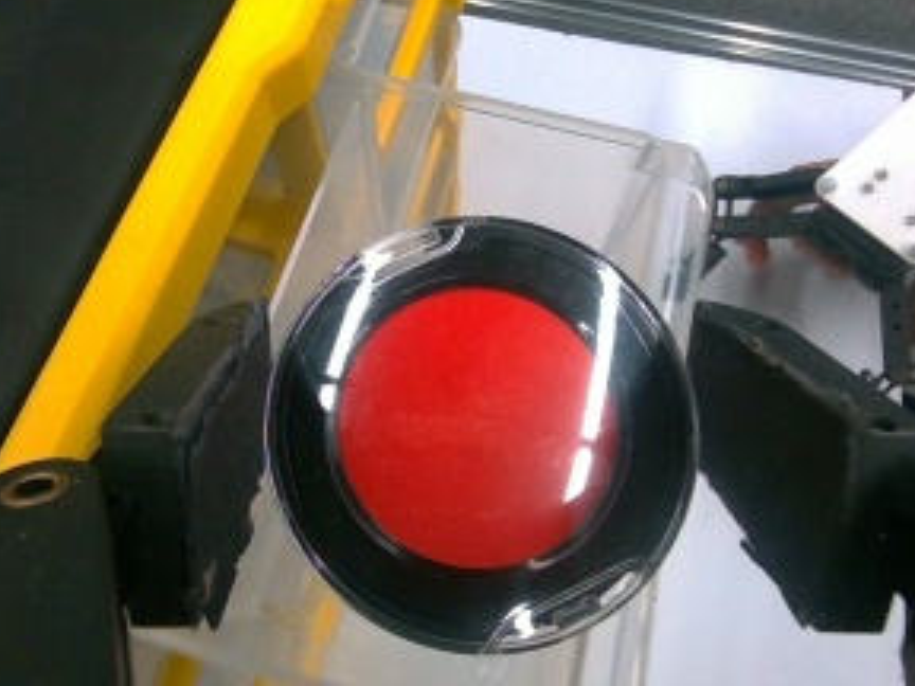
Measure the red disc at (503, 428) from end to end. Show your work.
Physical size ≈ 3.4 cm
Edges: (338, 428), (617, 428)
Apparent size = 617 − 338 = 279 px
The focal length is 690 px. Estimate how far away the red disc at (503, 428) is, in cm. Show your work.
Distance from the camera = focal length × physical size / apparent size = 690 × 3.4 / 279 = 8.4 cm
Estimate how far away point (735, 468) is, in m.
0.086
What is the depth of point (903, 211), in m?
0.284
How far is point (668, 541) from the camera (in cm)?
8.0
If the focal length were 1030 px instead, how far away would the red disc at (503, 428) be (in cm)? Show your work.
Distance from the camera = focal length × physical size / apparent size = 1030 × 3.4 / 279 = 12.6 cm
